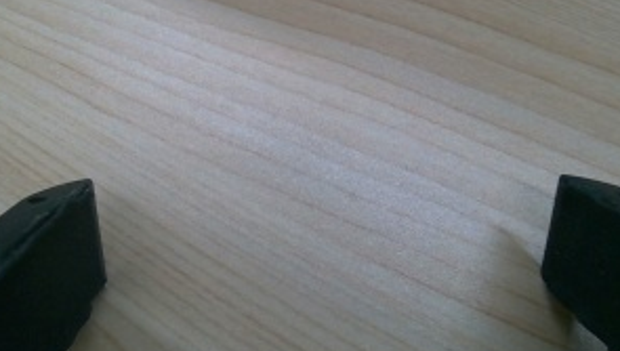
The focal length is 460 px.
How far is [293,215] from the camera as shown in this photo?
104mm

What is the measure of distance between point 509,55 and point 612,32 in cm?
3.3

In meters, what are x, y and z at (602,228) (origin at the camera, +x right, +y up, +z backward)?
(0.045, -0.008, -0.074)

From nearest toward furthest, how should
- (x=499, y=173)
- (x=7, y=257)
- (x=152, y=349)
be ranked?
(x=7, y=257)
(x=152, y=349)
(x=499, y=173)

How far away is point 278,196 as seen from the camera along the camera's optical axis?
10.6 centimetres

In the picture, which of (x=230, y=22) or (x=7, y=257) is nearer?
(x=7, y=257)

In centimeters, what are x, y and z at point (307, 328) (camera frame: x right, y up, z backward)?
(-0.1, -3.1, -9.4)

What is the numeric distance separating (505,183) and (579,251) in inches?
1.33

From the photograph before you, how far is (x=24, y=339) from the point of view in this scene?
6.1 centimetres

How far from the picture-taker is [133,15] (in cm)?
12.7

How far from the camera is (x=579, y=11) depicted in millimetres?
136

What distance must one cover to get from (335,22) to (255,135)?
4.3 centimetres

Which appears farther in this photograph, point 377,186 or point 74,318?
point 377,186

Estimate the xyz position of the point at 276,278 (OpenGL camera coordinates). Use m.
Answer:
(-0.007, -0.022, -0.098)

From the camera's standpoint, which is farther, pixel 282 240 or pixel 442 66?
pixel 442 66

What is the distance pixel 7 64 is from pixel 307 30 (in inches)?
3.24

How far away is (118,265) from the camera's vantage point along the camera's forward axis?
97 mm

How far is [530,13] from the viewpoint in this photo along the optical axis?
0.14m

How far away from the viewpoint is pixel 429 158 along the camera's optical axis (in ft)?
0.37

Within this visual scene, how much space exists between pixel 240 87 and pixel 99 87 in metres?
0.04

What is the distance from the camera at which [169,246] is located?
0.325 ft

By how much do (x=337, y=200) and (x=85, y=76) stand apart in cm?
7.4

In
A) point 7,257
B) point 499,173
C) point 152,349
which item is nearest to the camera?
point 7,257
